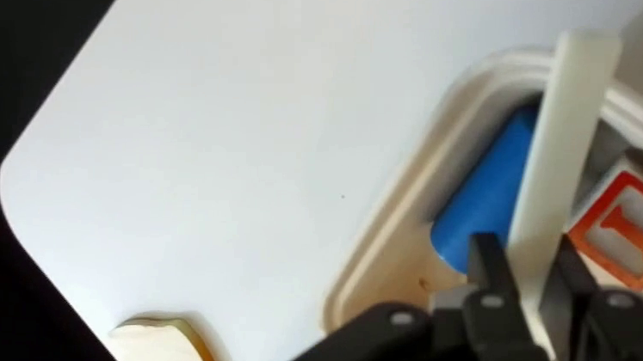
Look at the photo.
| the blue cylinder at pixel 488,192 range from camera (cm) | 21 |
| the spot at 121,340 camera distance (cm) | 39 |
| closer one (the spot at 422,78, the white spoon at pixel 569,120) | white spoon at pixel 569,120 |
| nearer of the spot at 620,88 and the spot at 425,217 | spot at 620,88 |
